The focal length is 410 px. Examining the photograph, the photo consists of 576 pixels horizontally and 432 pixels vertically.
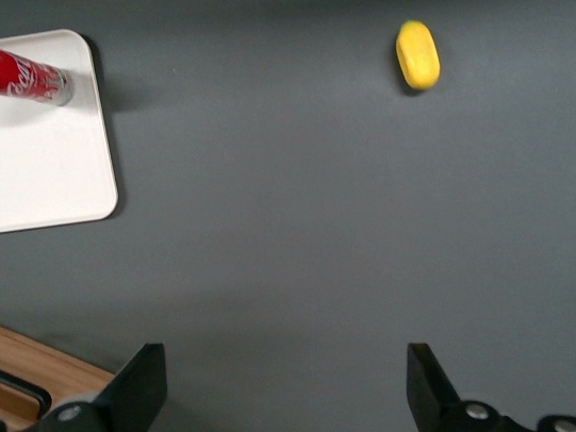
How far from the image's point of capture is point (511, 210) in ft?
1.852

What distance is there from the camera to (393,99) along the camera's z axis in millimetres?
558

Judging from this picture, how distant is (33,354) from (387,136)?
23.11 inches

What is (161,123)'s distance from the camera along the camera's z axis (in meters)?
0.586

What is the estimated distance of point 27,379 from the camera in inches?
21.64

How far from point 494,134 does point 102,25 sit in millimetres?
565

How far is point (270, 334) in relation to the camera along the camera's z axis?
0.614 m

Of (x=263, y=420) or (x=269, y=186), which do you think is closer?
(x=269, y=186)

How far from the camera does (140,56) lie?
0.577 m

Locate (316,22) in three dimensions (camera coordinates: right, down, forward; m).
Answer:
(0.039, -0.264, 0.553)

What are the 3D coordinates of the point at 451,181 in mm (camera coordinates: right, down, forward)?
(231, -49, 566)

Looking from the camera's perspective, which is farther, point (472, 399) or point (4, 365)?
point (472, 399)

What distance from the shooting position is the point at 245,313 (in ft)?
2.010

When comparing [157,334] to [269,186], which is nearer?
[269,186]

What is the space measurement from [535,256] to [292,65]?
0.439 meters

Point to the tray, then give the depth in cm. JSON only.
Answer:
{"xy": [37, 168], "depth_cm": 60.7}

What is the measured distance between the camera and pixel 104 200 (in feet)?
1.990

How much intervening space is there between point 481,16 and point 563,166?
0.236 metres
